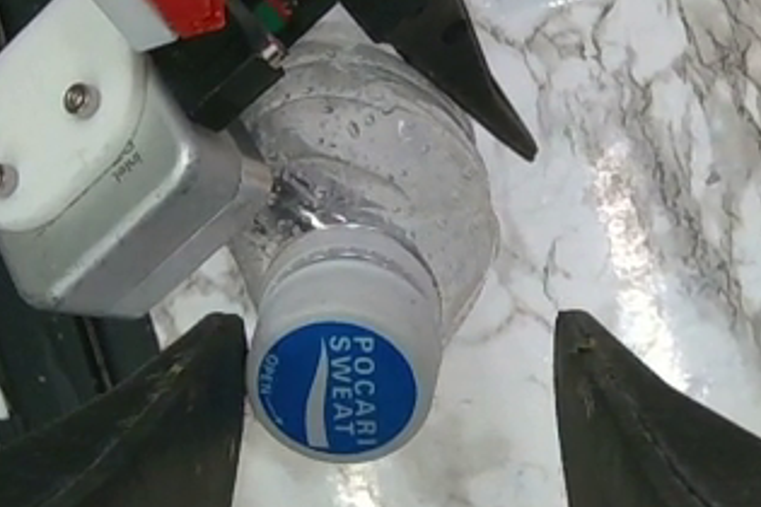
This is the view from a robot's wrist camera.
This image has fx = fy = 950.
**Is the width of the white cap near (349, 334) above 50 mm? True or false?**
false

